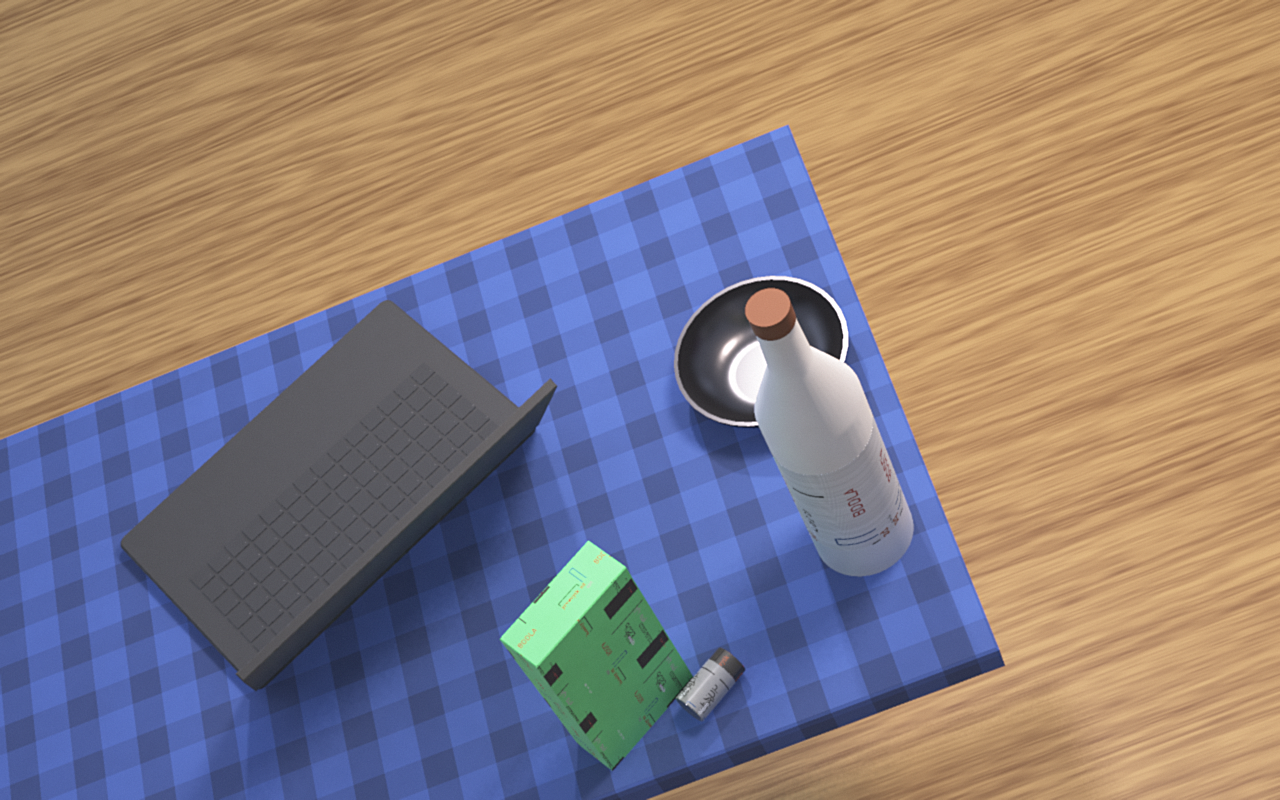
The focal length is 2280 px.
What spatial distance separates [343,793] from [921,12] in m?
1.551

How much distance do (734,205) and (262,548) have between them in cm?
48.7

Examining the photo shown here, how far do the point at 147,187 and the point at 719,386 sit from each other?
156.1cm

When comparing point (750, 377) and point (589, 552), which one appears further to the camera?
point (750, 377)

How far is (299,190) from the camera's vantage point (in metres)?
3.080

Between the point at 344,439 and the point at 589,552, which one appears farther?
the point at 344,439

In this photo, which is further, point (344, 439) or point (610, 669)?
point (344, 439)

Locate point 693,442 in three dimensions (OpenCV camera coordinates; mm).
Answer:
(43, 34, 1814)

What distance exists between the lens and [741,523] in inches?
69.29

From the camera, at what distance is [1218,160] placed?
2.671 metres

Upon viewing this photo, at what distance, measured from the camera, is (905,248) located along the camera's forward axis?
2.734 m

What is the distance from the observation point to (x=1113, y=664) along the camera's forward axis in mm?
2368

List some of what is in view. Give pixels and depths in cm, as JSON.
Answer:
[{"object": "box", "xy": [598, 655], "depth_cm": 158.7}, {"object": "laptop", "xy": [327, 490], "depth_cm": 187.8}]

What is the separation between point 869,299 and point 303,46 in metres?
0.990

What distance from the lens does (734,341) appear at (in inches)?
72.73

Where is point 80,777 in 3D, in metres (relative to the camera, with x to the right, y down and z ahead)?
(-0.444, 0.300, 1.811)

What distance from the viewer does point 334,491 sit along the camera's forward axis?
6.157 ft

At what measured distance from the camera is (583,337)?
6.244 feet
